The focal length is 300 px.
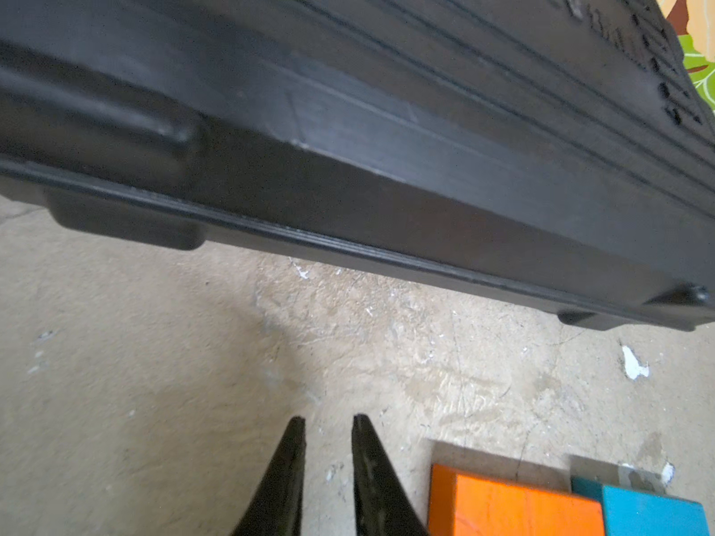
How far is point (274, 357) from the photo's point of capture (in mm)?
115

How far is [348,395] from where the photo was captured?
125 millimetres

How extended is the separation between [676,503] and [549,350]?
0.095m

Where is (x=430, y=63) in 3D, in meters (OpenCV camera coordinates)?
(0.018, -0.050, 0.079)

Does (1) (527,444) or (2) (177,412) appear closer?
(2) (177,412)

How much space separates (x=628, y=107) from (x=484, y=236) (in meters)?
0.105

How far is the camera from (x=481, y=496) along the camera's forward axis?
0.125 metres

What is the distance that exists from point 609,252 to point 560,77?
6.2cm

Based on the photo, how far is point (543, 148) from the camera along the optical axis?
0.309 feet

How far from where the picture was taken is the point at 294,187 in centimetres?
7.2

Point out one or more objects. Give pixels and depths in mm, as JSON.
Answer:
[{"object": "top orange bar", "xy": [515, 506], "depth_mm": 131}]

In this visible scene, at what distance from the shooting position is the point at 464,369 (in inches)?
6.18

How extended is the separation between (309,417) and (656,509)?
192 mm

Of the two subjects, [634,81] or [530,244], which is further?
[634,81]

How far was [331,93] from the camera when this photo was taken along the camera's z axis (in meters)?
0.063

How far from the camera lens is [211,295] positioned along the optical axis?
110 mm

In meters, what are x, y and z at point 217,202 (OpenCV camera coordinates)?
(-0.036, -0.016, 0.074)
